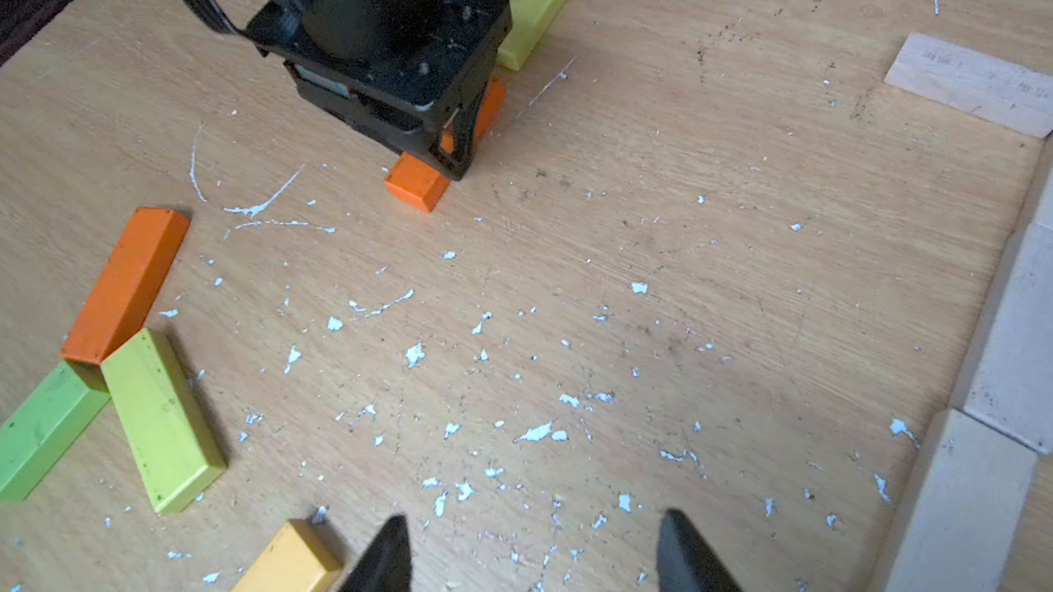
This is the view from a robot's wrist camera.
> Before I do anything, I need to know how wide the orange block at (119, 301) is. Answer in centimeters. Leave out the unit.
3.4
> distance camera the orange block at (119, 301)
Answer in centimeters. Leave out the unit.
28.6
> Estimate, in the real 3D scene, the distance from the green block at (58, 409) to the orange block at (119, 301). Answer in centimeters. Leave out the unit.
5.6
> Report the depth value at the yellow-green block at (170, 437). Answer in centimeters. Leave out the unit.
24.6
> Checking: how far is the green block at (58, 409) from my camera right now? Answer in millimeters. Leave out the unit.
264
